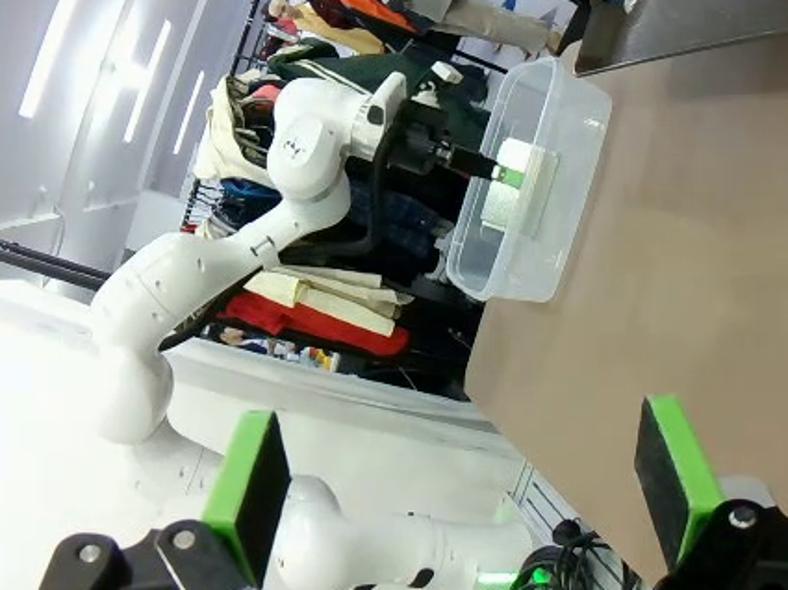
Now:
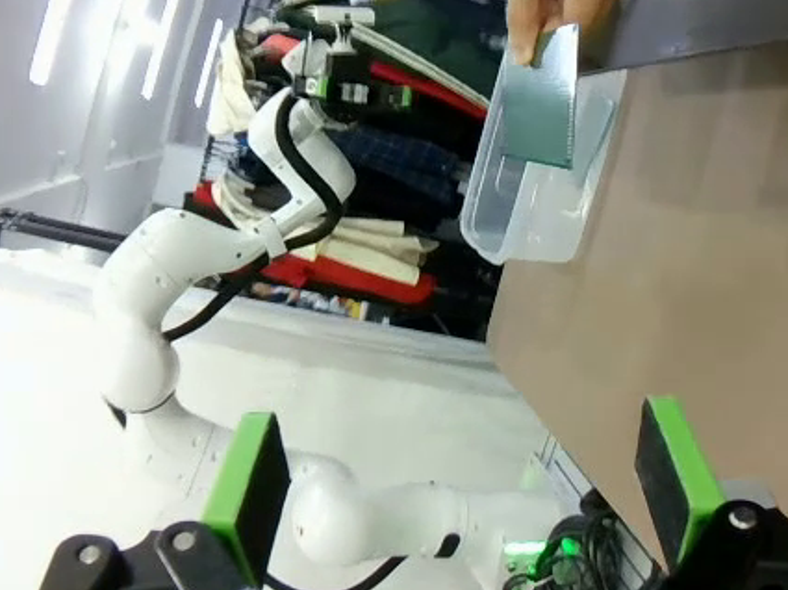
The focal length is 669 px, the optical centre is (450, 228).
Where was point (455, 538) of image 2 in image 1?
[428, 572]
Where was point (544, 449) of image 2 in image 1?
[516, 488]
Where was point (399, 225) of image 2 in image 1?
[376, 278]
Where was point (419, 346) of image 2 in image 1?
[390, 398]
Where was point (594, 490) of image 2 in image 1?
[566, 521]
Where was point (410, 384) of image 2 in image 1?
[382, 432]
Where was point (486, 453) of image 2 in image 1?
[454, 503]
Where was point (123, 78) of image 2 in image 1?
[106, 120]
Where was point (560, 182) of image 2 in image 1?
[542, 225]
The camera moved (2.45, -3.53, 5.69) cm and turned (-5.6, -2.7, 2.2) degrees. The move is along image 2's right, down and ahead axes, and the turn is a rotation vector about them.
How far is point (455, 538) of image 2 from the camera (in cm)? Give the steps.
In image 1: (428, 572)
Lens distortion: too large to triangulate
Depth by eye ≈ 88.3 cm
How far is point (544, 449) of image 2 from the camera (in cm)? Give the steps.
In image 1: (516, 488)
Lens distortion: too large to triangulate
Depth by eye ≈ 106.7 cm
